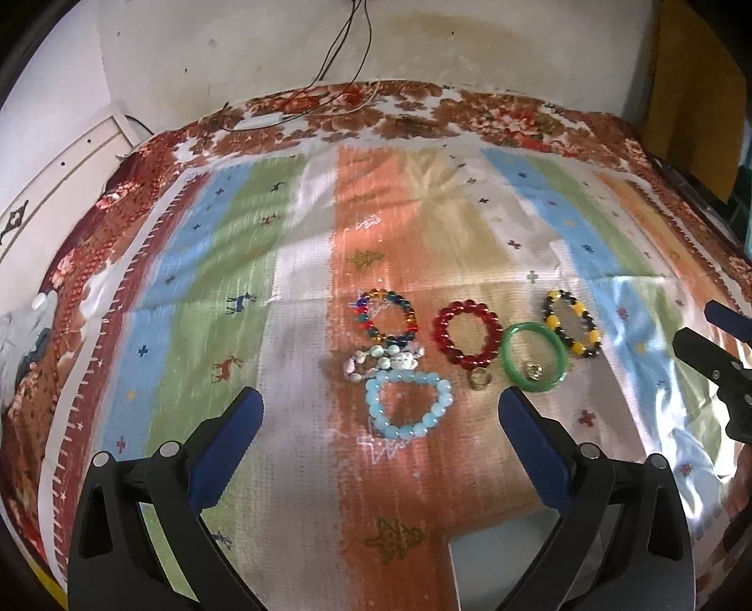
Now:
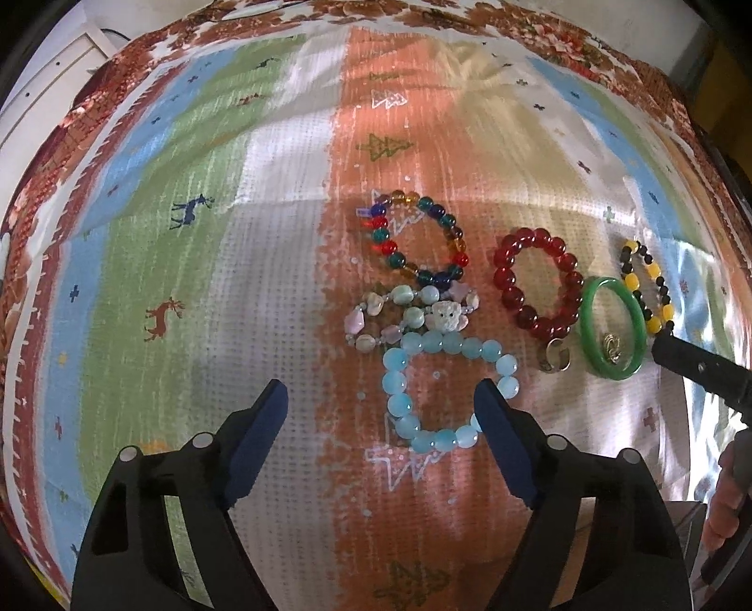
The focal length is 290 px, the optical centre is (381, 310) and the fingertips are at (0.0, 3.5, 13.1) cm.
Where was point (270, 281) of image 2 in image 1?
[298, 346]
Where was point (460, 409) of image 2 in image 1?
[416, 414]
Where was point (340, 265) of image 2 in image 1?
[340, 336]
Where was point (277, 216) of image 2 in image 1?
[299, 308]
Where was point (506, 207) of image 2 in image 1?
[445, 290]
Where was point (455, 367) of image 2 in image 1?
[411, 389]
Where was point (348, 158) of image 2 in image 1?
[342, 269]
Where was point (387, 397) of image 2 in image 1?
[368, 406]
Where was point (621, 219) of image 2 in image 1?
[545, 277]
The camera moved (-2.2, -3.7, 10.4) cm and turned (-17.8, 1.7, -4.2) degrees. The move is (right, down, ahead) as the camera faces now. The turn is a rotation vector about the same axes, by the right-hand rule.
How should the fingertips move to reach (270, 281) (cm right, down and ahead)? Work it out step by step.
Same point in image 1: (298, 346)
Lens distortion: too large to triangulate
Depth by eye ~ 15.1 cm
Right of the camera ~ -6.1 cm
Down from the camera ~ -1.6 cm
Offset = (right, down, depth) - fingertips = (-6.1, -1.6, 15.1) - (0.0, 3.5, 13.1) = (-6.1, -5.1, 2.0) cm
If I closed now, would that point be between the fingertips? no
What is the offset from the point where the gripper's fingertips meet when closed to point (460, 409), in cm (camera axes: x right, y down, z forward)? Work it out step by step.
Same point in image 1: (416, 414)
Lens distortion: small
Corrected for the turn = (416, 414) rotated by (17.8, -1.7, 4.2) degrees = (401, 321)
Disparity in y = 321 - 409 = -88 px
Pixels from centre = 321 - 310 = 11 px
Depth = (focal length * move down - pixels from centre * move ahead) / disparity = (290 * (-3.7) - 11 * 10.4) / (-88) = (-1073 - 114.4) / (-88) = -1187.4 / (-88) = 13.5 cm
Right of the camera ~ 3.9 cm
Down from the camera ~ 4.9 cm
Offset = (right, down, depth) - fingertips = (3.9, 4.9, 13.5) - (0.0, 3.5, 13.1) = (3.9, 1.4, 0.4) cm
If I closed now, would that point be between the fingertips? maybe
